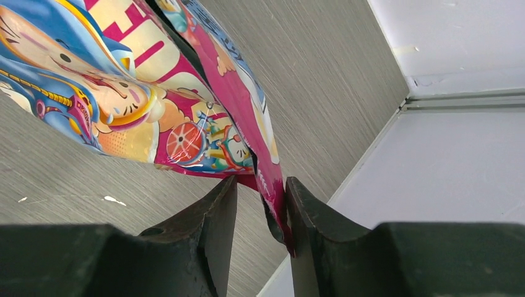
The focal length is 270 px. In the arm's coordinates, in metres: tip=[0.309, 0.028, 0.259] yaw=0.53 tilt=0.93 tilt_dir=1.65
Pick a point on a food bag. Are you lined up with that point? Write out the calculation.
Food bag: pixel (126, 70)
Spot straight below the gripper: (170, 149)
Error right in the picture ~ -0.065 m
Error up in the picture ~ 0.052 m
Picture right, in the arm's axes = (cos(yaw), sin(yaw)) = (cos(0.53), sin(0.53)) = (0.863, 0.506)
Picture up, in the arm's axes = (-sin(yaw), cos(yaw)) = (-0.506, 0.863)
Move = error right * picture right + error up * picture up = -0.065 * (0.863, 0.506) + 0.052 * (-0.506, 0.863) = (-0.082, 0.012) m
Goal = tip + move = (0.309, 0.028) + (-0.082, 0.012) = (0.227, 0.040) m
Length of the move = sqrt((-0.082)**2 + 0.012**2) = 0.083 m
Lined up (within 0.02 m)? 0.083 >= 0.02, so no
